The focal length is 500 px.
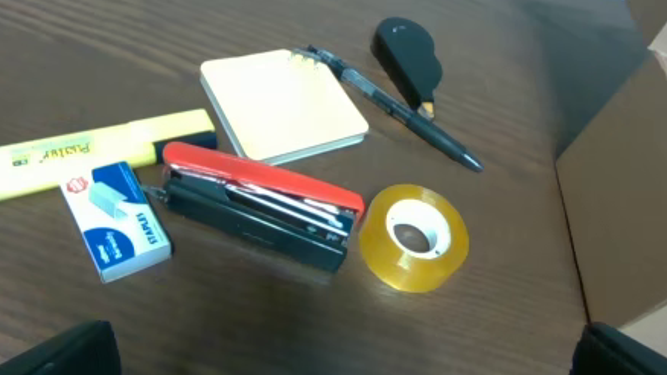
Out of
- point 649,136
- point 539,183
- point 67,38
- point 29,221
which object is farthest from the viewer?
point 539,183

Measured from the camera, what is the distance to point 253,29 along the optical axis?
352 millimetres

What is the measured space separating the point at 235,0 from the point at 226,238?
0.680 feet

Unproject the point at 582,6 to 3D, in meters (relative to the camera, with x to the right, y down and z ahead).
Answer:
(0.272, -0.197, 0.526)

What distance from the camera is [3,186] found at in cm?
22.1

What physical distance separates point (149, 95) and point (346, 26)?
0.17 m

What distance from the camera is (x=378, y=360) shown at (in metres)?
0.23

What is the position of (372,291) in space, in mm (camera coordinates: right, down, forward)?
(19, 52, 248)

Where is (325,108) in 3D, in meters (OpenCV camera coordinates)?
(-0.005, -0.048, 0.302)

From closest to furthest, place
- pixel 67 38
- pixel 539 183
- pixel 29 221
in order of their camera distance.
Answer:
pixel 29 221
pixel 67 38
pixel 539 183

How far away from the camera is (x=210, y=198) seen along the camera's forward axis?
236 millimetres

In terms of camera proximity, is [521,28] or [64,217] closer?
[64,217]

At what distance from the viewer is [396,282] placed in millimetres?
250

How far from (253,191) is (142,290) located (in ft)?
0.22

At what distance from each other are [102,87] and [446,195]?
212mm

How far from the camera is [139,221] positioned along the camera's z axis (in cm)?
22.3

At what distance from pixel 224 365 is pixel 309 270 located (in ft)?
0.20

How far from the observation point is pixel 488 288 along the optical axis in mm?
267

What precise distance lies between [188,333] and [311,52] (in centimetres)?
19.7

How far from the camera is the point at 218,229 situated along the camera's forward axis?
0.808 feet

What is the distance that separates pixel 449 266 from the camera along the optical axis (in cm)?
24.8

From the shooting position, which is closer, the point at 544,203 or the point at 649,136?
the point at 649,136

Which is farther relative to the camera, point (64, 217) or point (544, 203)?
point (544, 203)
